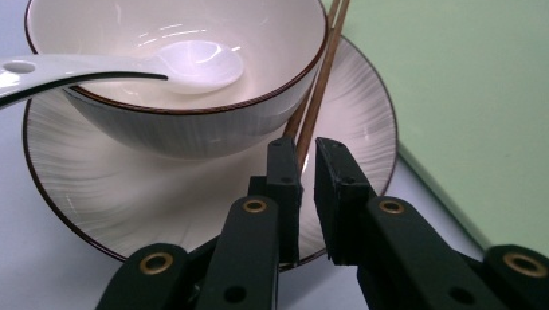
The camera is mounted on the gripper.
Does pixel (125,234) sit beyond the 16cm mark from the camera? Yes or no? no
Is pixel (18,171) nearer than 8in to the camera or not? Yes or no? yes
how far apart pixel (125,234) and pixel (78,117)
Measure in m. 0.069m
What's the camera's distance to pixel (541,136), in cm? 21.4cm
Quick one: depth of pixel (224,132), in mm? 103mm
